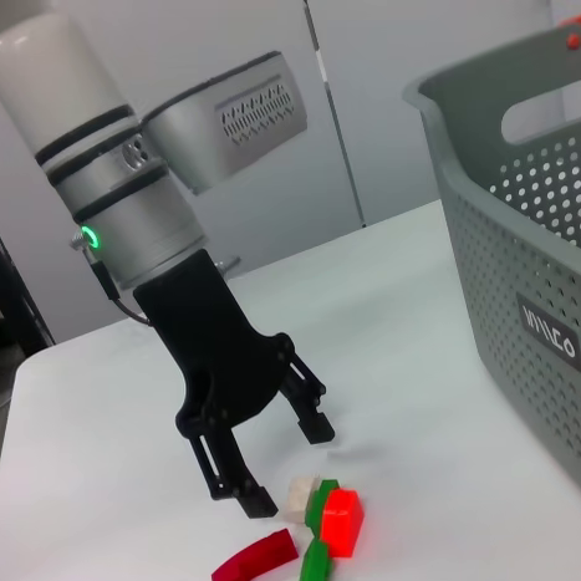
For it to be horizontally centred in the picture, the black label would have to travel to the left.
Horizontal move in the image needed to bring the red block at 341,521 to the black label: right.
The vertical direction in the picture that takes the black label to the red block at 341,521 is down.
